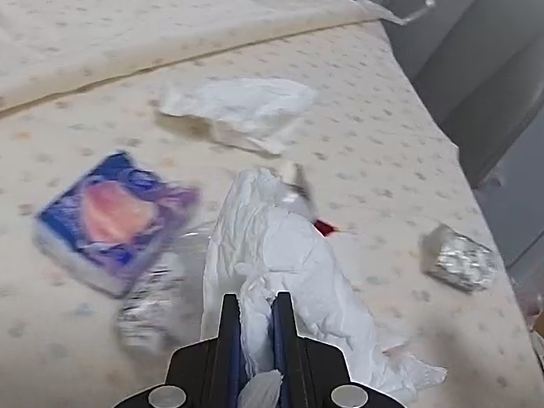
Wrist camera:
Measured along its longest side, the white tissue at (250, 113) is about nine centimetres.
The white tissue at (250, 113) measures four centimetres across.
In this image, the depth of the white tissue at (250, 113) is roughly twenty-eight centimetres.
